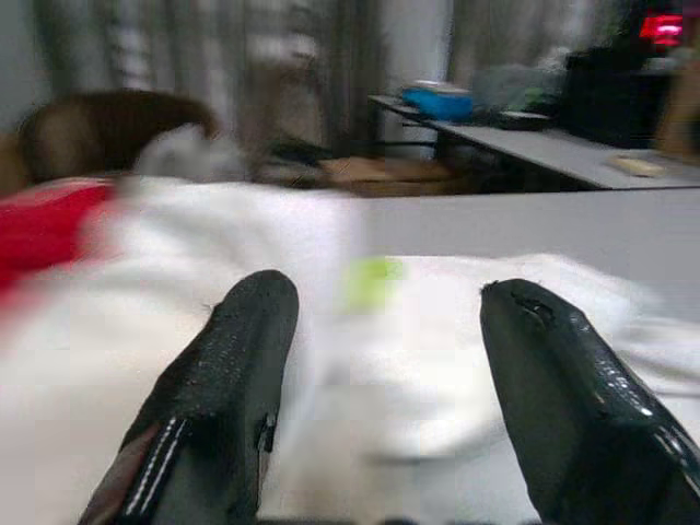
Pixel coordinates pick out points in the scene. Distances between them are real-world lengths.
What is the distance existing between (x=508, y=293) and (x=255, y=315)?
0.164ft

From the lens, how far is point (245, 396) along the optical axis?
6.4cm

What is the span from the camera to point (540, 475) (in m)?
0.073

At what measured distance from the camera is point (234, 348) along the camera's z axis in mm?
68

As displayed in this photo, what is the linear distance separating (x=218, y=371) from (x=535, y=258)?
1.221 ft

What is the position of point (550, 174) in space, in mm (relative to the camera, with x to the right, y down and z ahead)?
(410, -187, 912)

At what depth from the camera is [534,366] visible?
7.5 centimetres

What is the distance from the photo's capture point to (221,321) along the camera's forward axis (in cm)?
7.4

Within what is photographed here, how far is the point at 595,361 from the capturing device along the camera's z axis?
6.6cm

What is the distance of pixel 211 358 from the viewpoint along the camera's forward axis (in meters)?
0.066

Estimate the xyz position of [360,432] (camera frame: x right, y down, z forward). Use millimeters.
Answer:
(4, 82, 218)

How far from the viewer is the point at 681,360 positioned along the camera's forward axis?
31.9 cm

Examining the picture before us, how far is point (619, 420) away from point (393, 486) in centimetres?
18.4

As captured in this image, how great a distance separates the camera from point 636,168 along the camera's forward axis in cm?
89.6

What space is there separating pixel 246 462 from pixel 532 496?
0.159 feet

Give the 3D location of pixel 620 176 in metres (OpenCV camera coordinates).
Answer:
(0.545, -0.180, 0.894)

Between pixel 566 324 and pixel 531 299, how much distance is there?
0.011 m
